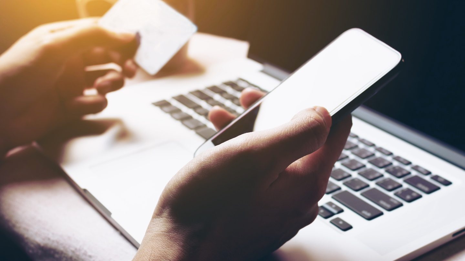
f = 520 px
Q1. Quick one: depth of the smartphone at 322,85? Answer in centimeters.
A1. Close to 35.4 cm.

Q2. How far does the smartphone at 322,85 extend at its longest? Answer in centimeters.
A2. That's around 15.5 cm.

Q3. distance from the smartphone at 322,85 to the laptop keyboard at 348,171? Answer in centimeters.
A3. My estimate is 8.0 cm.

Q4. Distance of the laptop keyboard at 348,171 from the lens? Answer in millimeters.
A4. It's 395 mm away.

